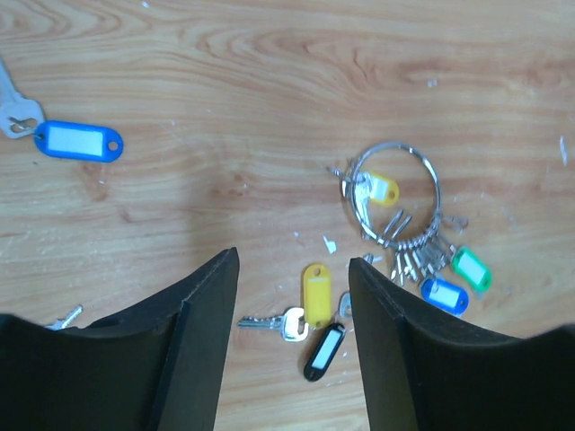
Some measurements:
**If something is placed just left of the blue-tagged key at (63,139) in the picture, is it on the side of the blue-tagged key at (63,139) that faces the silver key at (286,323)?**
no

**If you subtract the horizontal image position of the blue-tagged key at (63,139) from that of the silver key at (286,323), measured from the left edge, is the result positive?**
yes

